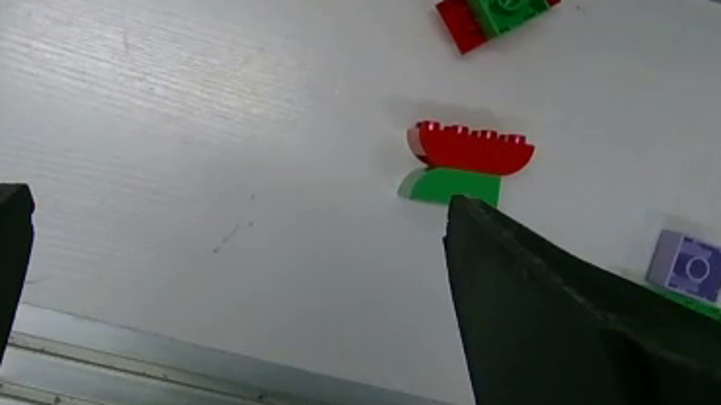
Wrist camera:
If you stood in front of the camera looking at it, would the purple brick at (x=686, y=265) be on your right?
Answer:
No.
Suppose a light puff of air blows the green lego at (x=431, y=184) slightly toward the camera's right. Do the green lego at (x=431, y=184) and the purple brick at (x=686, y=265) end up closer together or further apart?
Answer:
Closer together.
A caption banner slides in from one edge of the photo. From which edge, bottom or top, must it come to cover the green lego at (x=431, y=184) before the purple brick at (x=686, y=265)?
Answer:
Top.
